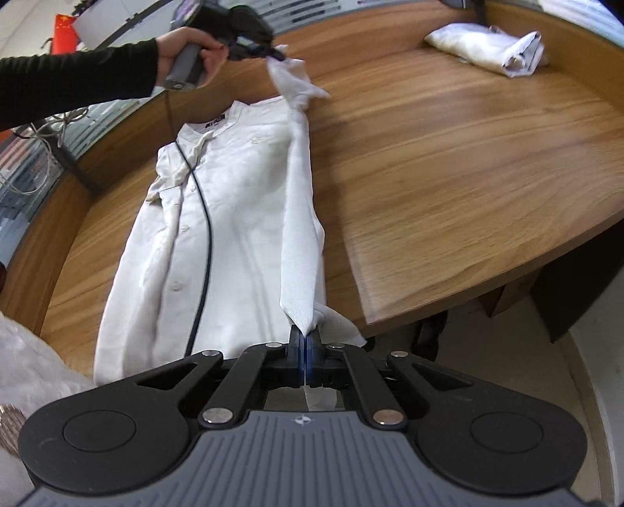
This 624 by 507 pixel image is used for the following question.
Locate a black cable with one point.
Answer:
[210,241]

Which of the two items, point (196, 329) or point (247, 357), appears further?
point (196, 329)

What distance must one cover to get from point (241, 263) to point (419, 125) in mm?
296

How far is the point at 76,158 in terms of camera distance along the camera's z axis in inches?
23.37

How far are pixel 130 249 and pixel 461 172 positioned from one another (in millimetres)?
477

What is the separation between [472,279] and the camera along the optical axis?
20.3cm

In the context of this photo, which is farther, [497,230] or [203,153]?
[203,153]

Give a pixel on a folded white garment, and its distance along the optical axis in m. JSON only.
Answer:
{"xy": [491, 53], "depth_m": 0.351}

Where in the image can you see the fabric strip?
(298, 218)

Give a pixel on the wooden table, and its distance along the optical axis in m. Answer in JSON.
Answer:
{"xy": [448, 164], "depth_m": 0.283}

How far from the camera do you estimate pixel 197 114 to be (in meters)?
0.601

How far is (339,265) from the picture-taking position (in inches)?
10.24

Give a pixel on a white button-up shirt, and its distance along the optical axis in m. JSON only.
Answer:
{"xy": [233, 218], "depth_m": 0.351}

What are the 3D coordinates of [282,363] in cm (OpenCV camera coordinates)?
(-0.5, 3.3, 9.2)

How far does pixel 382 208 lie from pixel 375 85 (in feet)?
1.081

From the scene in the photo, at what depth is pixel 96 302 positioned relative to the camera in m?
0.389

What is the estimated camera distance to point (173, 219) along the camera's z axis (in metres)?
0.394

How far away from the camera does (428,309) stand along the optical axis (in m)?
0.212

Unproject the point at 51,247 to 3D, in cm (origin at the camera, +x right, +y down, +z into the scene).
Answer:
(-58.7, -3.7, 49.7)

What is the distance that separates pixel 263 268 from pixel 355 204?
0.116 m

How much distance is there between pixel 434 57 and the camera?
0.471 m

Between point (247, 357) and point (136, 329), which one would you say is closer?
point (247, 357)
